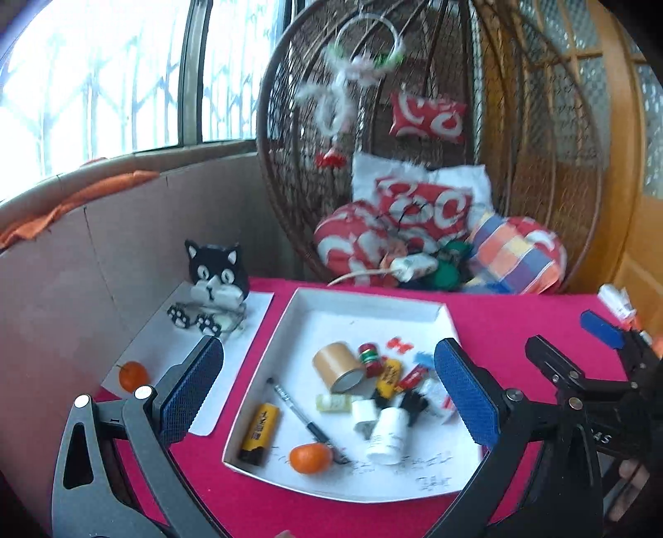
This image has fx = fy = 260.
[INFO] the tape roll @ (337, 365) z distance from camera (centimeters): 28.3
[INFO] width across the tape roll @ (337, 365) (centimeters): 4.8
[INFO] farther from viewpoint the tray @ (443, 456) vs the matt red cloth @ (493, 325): matt red cloth
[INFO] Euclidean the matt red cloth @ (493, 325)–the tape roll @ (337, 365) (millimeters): 326
